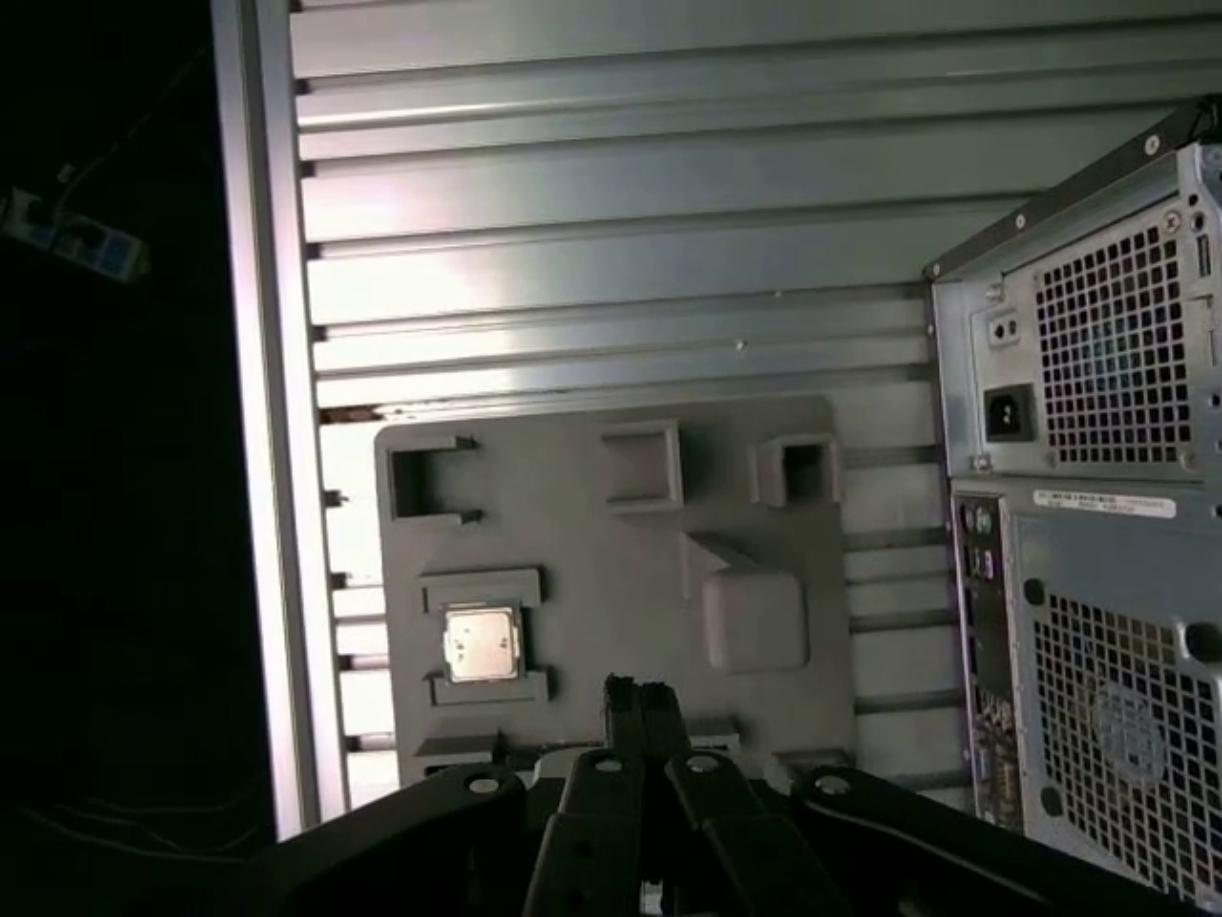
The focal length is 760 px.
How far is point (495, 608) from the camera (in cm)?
34.5
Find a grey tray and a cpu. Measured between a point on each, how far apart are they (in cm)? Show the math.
Grey tray: pixel (631, 575), depth ≈ 35.7 cm
Cpu: pixel (482, 644), depth ≈ 34.5 cm
Difference across the image ≈ 7.4 cm
Depth difference = 35.7 − 34.5 = 1.2 cm
Distance = √(difference across the image² + depth difference²) = √(7.4² + 1.2²) = 7.5 cm
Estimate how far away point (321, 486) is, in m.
0.366
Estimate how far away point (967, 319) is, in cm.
34.8
